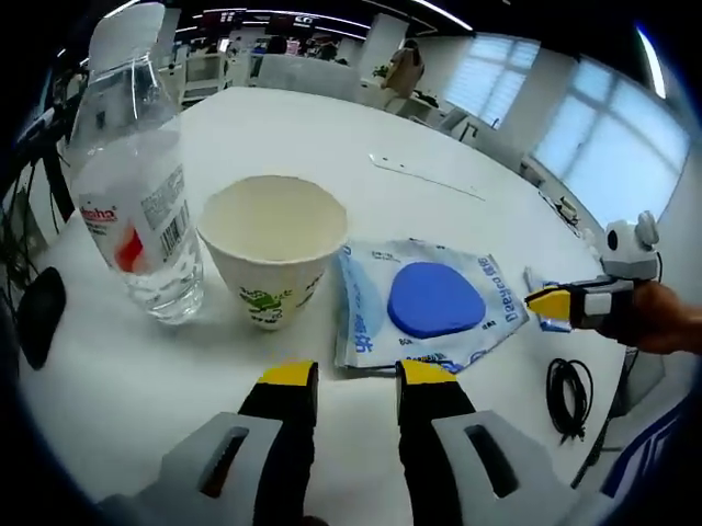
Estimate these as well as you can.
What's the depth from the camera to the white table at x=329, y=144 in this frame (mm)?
Approximately 381 mm.

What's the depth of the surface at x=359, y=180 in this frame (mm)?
Approximately 317 mm.

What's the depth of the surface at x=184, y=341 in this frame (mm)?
Approximately 116 mm.

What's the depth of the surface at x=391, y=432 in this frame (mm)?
Approximately 121 mm.

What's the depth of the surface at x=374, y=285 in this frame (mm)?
Approximately 185 mm.

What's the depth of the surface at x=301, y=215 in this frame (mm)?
Approximately 126 mm.

